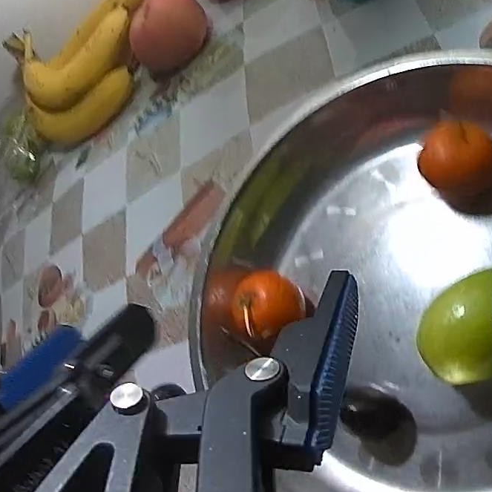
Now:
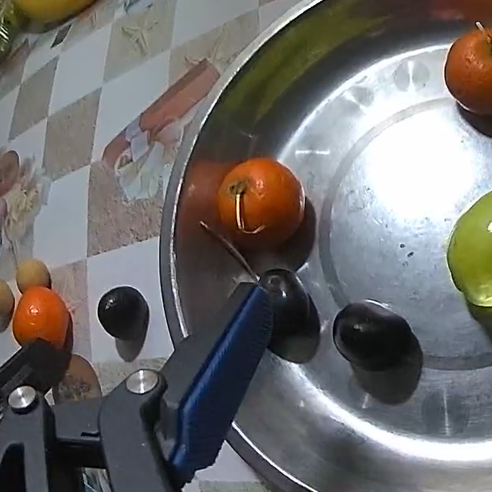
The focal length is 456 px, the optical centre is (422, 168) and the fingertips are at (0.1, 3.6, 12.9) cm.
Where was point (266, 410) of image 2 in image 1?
[290, 479]
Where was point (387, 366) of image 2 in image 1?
[386, 436]
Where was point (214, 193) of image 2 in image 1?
[229, 304]
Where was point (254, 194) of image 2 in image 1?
[258, 304]
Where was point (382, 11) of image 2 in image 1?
[354, 120]
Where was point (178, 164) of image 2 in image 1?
[197, 279]
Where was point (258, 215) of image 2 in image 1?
[264, 322]
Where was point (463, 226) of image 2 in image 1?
[428, 316]
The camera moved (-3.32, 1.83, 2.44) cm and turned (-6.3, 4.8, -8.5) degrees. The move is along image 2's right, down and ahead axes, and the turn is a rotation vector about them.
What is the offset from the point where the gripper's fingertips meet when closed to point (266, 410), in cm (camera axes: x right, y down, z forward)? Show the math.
In image 1: (290, 479)
Lens distortion: too large to triangulate
Depth by eye ≈ 14.8 cm
Right of the camera ≈ -5.9 cm
Down from the camera ≈ 9.2 cm
From the fingertips = (right, down, depth) - fingertips = (-5.9, 9.2, 14.8) - (0.1, 3.6, 12.9) = (-6.0, 5.6, 1.9) cm
Between the fingers? no
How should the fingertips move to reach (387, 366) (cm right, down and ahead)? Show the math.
In image 1: (386, 436)
Lens distortion: too large to triangulate
Depth by eye ≈ 15.2 cm
Right of the camera ≈ -1.2 cm
Down from the camera ≈ 7.1 cm
From the fingertips = (right, down, depth) - fingertips = (-1.2, 7.1, 15.2) - (0.1, 3.6, 12.9) = (-1.3, 3.5, 2.3) cm
Between the fingers? no
